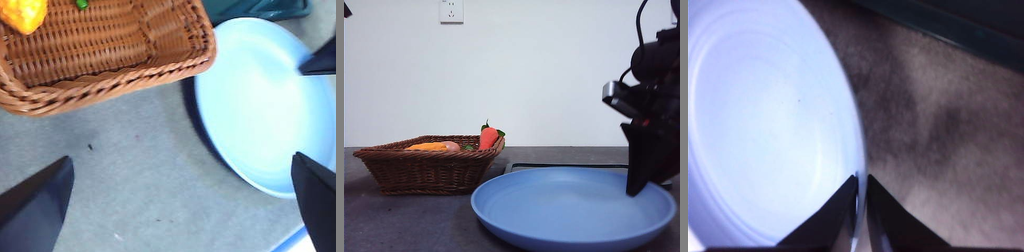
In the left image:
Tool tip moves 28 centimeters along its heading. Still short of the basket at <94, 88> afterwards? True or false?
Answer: false
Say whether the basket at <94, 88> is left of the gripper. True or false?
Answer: true
